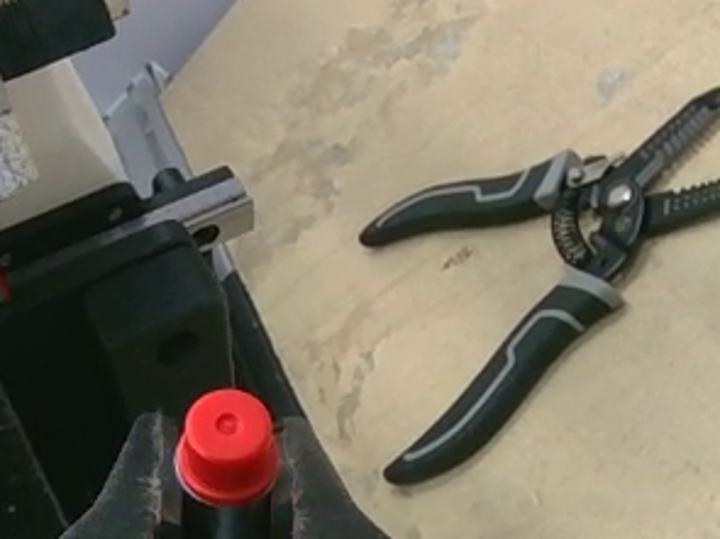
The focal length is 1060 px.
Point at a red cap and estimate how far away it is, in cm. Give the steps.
Location: (225, 459)
Edges: (176, 448), (277, 448)
Span in the image = 277 − 176 = 101 px
Physical span ≈ 1.1 cm
Depth = focal length × physical span / span in the image = 1060 × 1.1 / 101 = 11.5 cm
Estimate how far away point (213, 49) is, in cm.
68.9
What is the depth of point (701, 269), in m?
0.334
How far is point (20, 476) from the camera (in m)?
0.173
